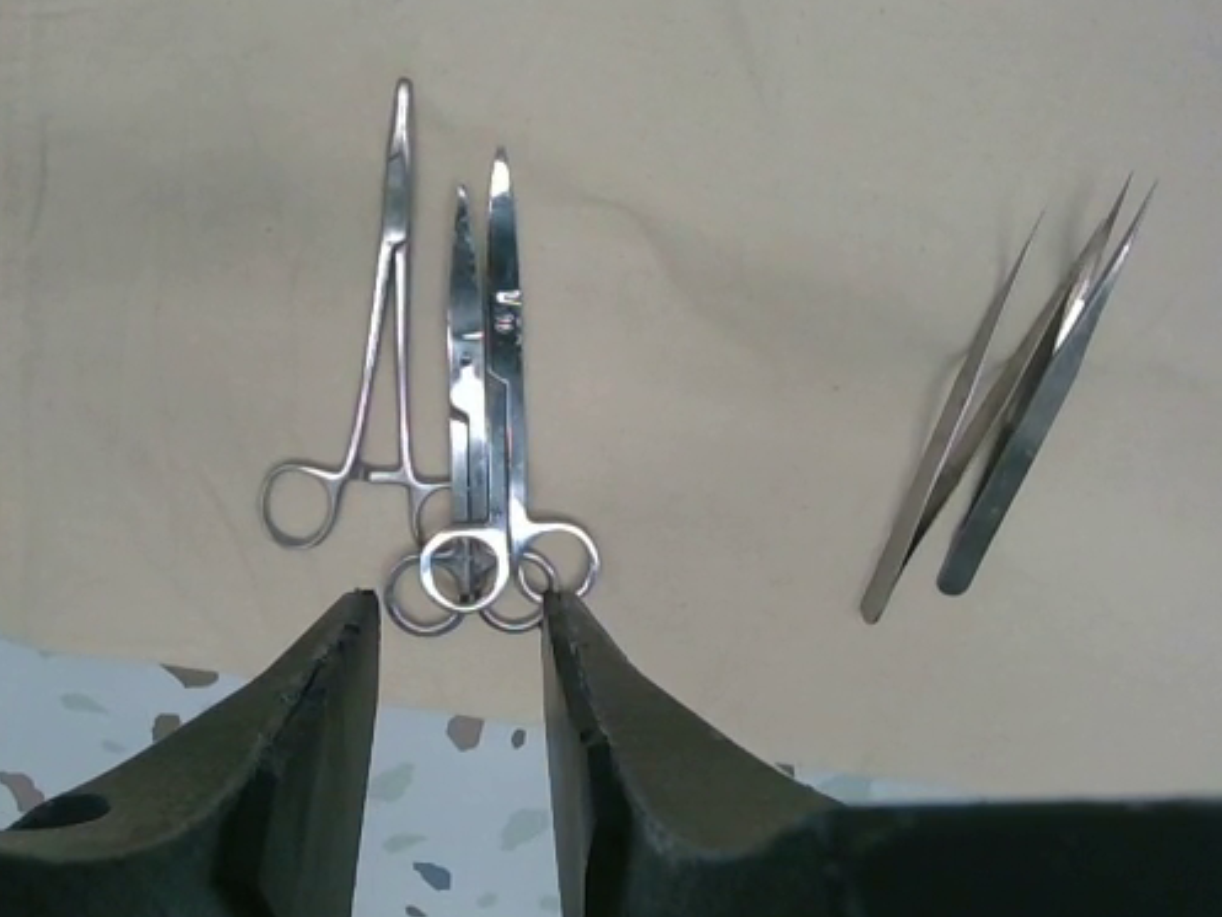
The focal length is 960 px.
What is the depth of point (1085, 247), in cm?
27.0
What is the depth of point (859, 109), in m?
0.260
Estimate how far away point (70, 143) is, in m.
0.263
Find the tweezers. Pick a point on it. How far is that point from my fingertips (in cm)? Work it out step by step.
Where the fingertips would meet: pixel (462, 604), depth ≈ 14.8 cm
Tweezers: pixel (1021, 406), depth ≈ 28.4 cm
Forward = object depth - fingertip depth = 28.4 - 14.8 = 13.6 cm
Right of the fingertips ≈ 15.9 cm
Down from the fingertips ≈ -3.6 cm
Straight-line distance = √(forward² + right² + down²) = √(13.6² + 15.9² + (-3.6)²) = 21.2 cm
